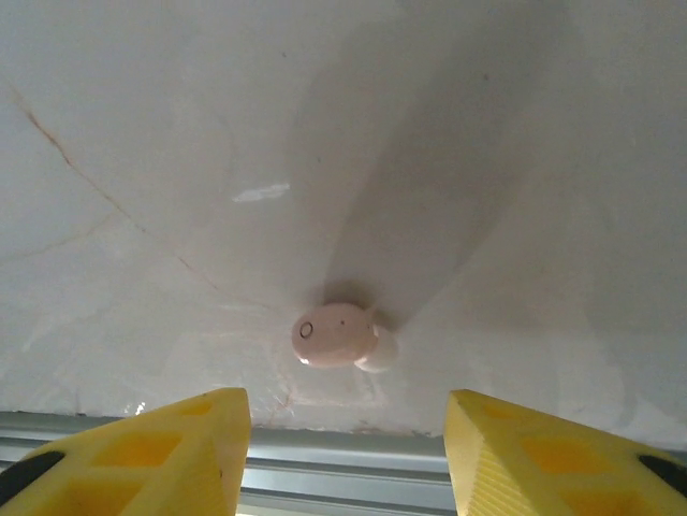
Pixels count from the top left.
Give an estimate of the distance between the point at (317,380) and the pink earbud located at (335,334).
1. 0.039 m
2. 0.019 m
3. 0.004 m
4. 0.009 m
1

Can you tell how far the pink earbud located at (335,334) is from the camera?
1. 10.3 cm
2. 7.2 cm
1

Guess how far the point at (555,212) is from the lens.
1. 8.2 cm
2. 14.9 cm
1

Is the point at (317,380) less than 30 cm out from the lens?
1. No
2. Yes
2

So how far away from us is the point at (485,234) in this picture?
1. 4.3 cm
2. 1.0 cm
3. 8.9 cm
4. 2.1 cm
3

